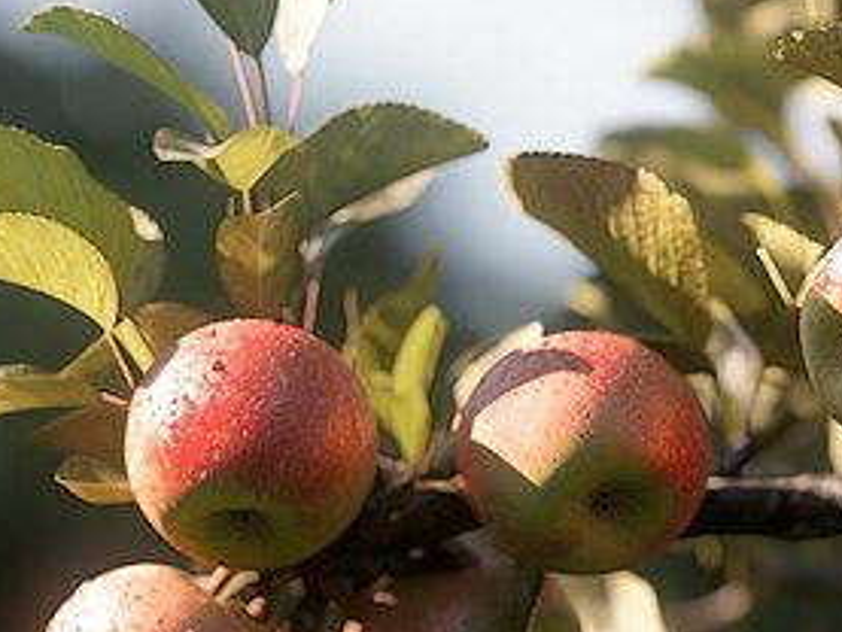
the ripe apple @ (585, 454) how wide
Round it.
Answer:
0.07 metres
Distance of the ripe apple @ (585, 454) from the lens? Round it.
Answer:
0.92 metres
